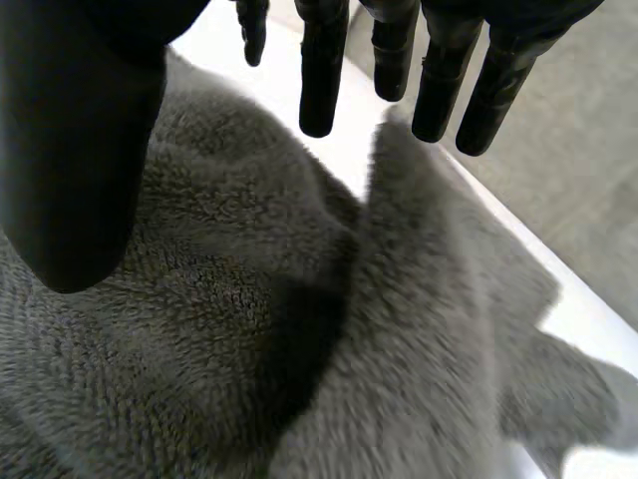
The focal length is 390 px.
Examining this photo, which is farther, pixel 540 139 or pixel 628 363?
pixel 540 139

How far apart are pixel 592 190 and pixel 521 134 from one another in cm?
12.6

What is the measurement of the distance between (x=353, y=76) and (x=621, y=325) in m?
0.551

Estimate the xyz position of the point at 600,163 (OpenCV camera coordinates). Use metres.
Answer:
(0.372, -0.095, 0.508)

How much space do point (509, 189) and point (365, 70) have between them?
1.264 feet

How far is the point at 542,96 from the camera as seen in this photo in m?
0.556

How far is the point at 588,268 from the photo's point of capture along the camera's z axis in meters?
0.517

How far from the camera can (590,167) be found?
0.515 meters

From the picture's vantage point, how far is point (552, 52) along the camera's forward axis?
54.6cm

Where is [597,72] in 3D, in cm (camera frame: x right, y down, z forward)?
(36.9, -21.4, 50.9)

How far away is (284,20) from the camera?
2.390 ft

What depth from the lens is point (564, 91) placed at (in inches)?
21.12

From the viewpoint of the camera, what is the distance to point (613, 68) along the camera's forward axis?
1.629 feet

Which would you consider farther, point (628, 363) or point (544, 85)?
point (544, 85)

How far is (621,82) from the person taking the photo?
1.612 feet

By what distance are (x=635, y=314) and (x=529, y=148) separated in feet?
0.841

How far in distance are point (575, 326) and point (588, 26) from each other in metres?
0.399

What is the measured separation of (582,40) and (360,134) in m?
0.339

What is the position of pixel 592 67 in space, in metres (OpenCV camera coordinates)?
(0.365, -0.222, 0.512)

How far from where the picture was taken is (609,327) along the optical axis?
449 mm
